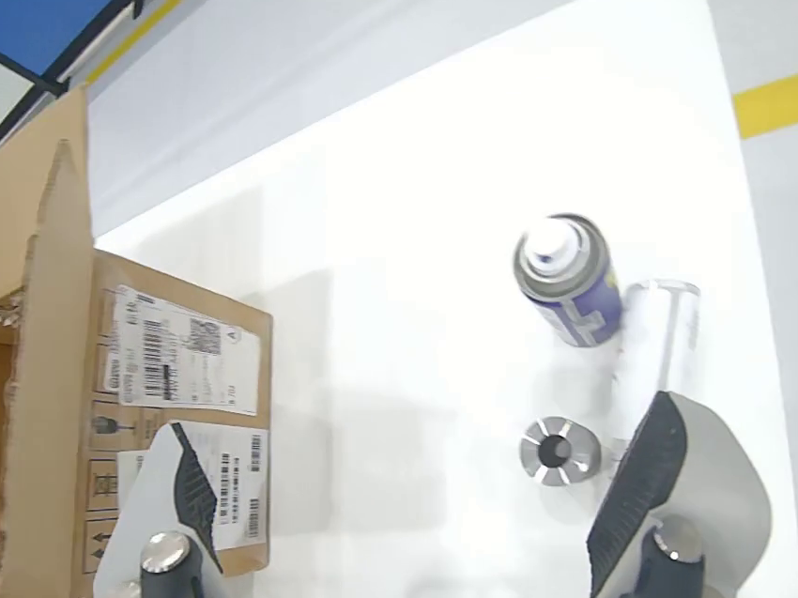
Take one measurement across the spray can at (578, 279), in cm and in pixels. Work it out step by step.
Real span ≈ 4.4 cm
Edge pixels: (523, 293), (613, 271)
Apparent span = sqrt((613 - 523)^2 + (293 - 271)^2) = 93 px
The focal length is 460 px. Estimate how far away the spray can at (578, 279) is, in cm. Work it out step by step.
Distance from the camera = focal length * real span / apparent span = 460 * 4.4 / 93 = 21.8 cm
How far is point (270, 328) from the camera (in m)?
0.422
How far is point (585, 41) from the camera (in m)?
0.325
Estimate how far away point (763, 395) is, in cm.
24.2
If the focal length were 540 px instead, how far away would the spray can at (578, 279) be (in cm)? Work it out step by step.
Distance from the camera = focal length * real span / apparent span = 540 * 4.4 / 93 = 25.5 cm
